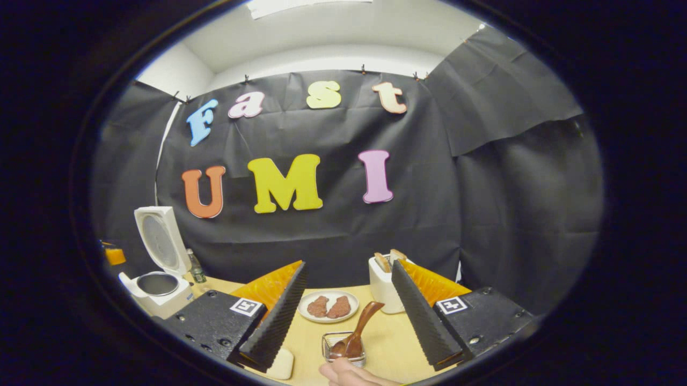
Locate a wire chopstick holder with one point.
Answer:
(330, 340)

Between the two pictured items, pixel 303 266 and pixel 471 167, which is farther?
pixel 471 167

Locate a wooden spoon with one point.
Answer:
(360, 327)

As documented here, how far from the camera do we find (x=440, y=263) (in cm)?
80.7

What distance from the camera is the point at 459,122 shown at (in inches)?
28.86

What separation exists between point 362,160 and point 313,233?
0.477 metres

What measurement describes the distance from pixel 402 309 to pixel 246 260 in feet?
2.605

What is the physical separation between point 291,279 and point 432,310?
10.2 cm

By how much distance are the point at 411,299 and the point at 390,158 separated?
2.782 ft

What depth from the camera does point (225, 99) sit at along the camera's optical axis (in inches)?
28.57

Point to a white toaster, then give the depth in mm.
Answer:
[385, 287], 387 mm

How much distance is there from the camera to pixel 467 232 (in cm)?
75.2

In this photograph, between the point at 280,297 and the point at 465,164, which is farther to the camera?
the point at 465,164

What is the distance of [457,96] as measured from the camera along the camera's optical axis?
676 mm

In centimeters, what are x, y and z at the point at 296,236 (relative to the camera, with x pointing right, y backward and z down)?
(-24.8, -80.9, 22.6)

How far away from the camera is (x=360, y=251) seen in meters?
0.831

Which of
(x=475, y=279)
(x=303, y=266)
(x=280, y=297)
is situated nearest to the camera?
(x=280, y=297)

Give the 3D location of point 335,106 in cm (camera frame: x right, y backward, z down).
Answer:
(-5.7, -84.3, -57.0)

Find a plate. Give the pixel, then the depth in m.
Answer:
(327, 307), 0.468 m

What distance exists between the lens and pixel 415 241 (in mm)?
836

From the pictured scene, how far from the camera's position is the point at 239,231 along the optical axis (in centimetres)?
75.3
